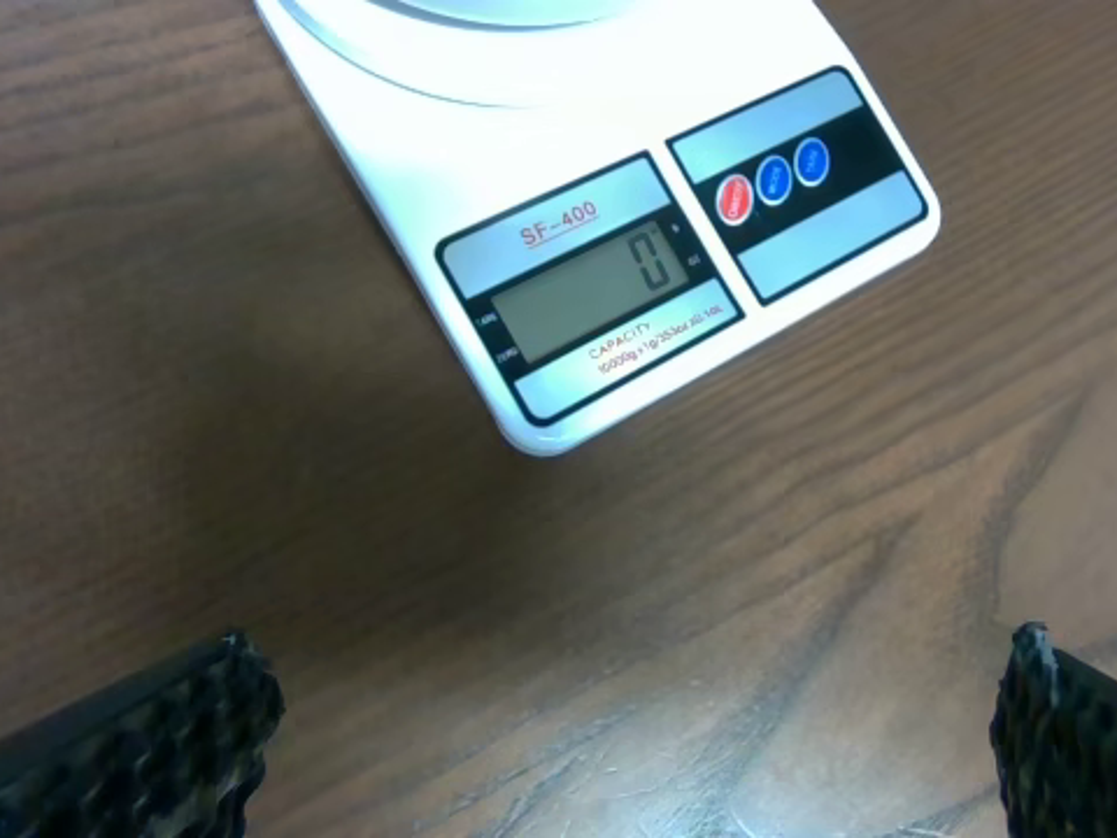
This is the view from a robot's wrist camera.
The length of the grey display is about 0.05 m.
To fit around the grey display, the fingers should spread 0.02 m.
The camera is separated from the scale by 0.21 m.
